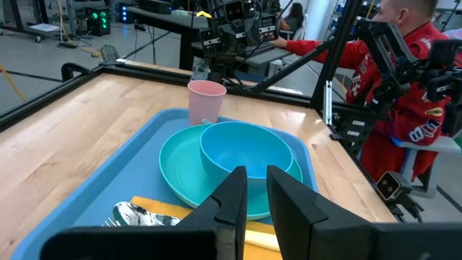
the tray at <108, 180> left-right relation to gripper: left
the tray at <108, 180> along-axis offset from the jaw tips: 23 centimetres
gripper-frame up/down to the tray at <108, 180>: down 14 centimetres
